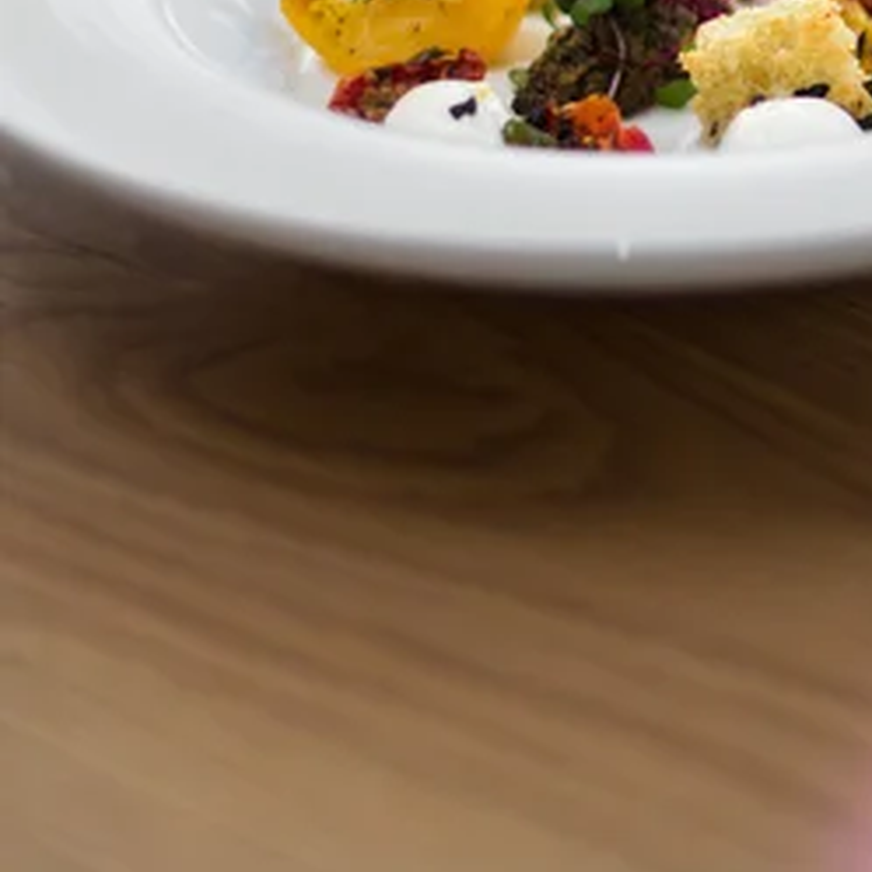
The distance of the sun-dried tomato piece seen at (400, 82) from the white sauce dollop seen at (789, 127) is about 80 millimeters.
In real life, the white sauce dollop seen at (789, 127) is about 23 millimeters long.
